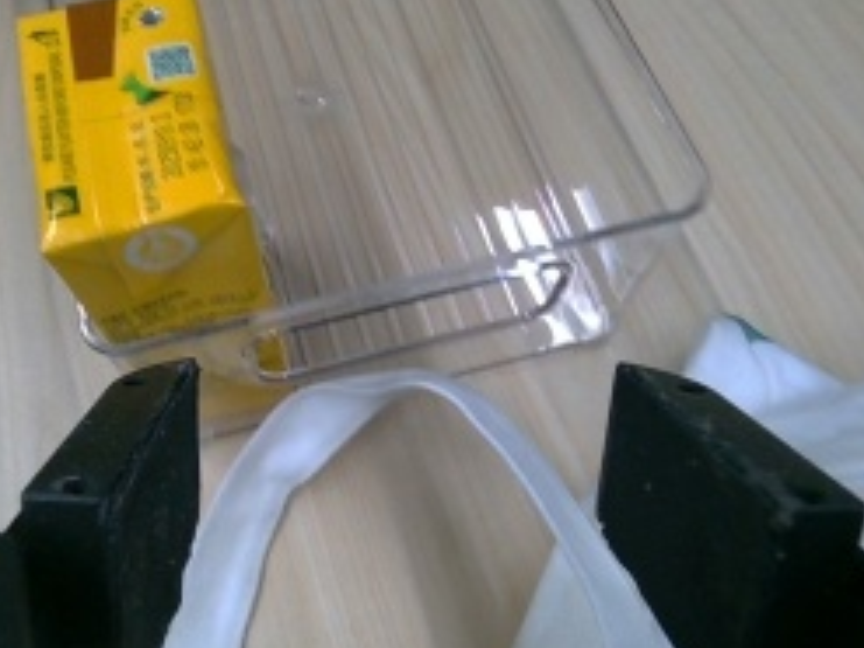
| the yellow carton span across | 0.037 m. |
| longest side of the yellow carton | 0.074 m. |
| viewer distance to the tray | 0.281 m. |
